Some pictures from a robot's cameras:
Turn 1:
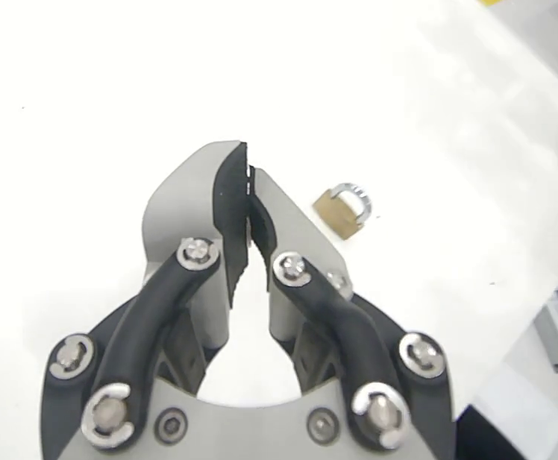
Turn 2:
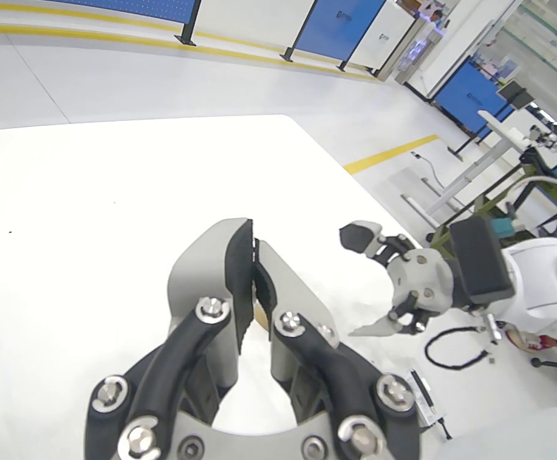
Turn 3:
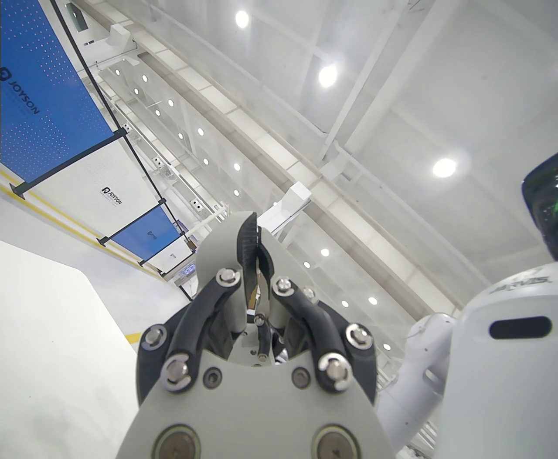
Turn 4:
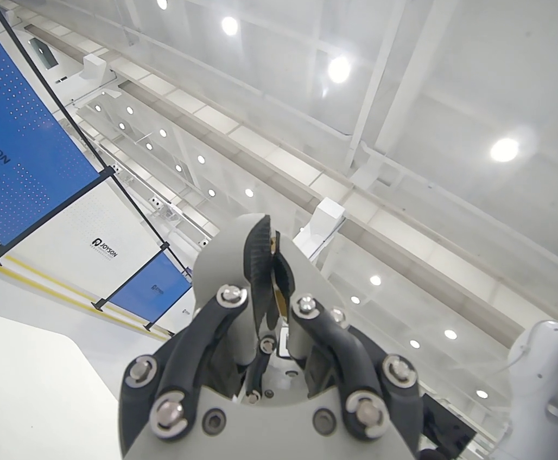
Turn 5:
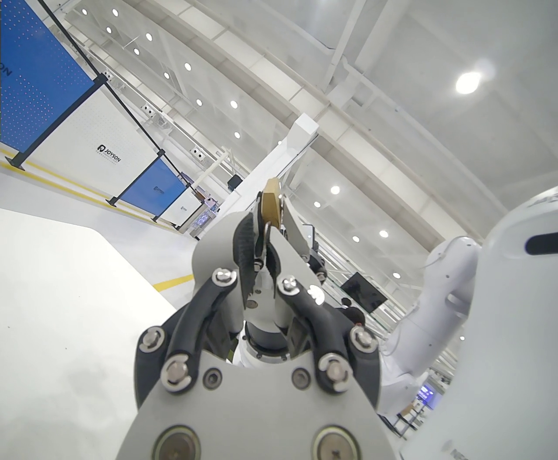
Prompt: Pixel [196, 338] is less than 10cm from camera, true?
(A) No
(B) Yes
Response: (B) Yes

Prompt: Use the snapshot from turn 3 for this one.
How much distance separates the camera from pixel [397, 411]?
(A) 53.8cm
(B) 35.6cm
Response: (B) 35.6cm

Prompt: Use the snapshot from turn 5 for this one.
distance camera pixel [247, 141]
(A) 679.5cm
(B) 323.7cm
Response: (A) 679.5cm

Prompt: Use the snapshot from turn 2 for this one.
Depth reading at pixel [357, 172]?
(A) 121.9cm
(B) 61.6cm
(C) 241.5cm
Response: (C) 241.5cm

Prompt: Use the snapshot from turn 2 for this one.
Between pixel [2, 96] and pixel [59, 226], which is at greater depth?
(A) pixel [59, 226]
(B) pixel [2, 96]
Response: (B) pixel [2, 96]

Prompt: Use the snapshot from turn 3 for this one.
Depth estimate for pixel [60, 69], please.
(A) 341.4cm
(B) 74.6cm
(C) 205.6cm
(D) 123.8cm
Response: (D) 123.8cm

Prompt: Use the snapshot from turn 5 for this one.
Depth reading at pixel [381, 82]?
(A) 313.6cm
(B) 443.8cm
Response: (B) 443.8cm

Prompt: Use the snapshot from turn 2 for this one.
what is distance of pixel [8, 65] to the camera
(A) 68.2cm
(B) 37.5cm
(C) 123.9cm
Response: (C) 123.9cm

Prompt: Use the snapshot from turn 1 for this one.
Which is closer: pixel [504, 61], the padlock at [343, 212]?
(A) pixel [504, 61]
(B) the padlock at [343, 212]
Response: (B) the padlock at [343, 212]

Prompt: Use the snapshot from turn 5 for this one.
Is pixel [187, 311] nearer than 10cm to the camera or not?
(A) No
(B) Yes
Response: (B) Yes

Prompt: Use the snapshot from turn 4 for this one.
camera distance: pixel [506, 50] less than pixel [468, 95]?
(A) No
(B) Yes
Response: (B) Yes

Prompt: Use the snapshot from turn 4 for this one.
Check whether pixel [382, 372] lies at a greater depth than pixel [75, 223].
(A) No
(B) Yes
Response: (A) No

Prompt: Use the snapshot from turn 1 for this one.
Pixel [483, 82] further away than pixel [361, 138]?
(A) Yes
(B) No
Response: (A) Yes

